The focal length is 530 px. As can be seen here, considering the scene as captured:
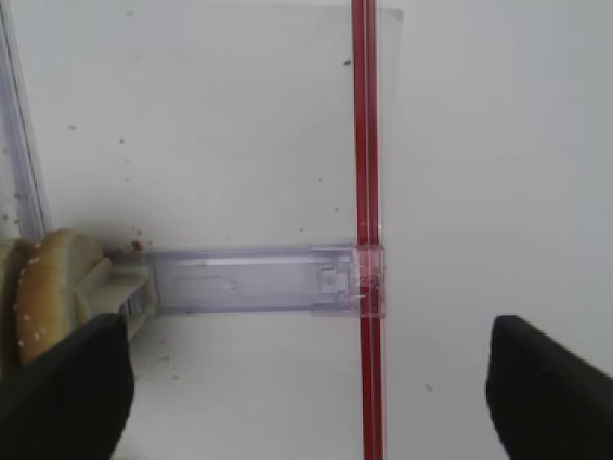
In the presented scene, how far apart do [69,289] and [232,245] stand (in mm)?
84

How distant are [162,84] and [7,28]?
0.236ft

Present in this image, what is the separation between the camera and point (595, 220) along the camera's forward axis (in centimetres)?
25.0

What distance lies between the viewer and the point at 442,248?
258mm

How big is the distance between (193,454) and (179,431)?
0.016m

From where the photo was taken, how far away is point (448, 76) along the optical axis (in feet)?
0.762

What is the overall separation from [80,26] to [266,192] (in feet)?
0.360

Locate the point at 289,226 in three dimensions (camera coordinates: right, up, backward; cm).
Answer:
(-0.8, 0.2, -25.8)

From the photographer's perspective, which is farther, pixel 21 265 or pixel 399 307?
pixel 399 307

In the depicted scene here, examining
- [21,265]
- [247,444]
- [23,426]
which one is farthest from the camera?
[247,444]

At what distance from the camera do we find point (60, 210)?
0.261 metres

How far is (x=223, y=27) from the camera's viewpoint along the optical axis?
230 millimetres

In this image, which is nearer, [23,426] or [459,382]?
[23,426]

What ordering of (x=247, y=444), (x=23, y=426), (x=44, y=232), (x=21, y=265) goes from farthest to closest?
(x=247, y=444), (x=44, y=232), (x=21, y=265), (x=23, y=426)

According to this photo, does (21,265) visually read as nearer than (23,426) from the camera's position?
No

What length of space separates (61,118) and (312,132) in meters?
0.117

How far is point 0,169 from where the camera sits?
256mm

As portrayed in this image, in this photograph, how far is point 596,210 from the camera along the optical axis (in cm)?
24.8

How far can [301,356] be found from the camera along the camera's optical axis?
28.1cm

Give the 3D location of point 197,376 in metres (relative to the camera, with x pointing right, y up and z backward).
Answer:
(-0.058, -0.078, -0.288)

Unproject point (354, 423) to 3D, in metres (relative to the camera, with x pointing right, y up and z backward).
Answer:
(0.026, -0.105, -0.292)

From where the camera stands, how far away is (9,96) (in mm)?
245

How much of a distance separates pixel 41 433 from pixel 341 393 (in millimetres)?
217
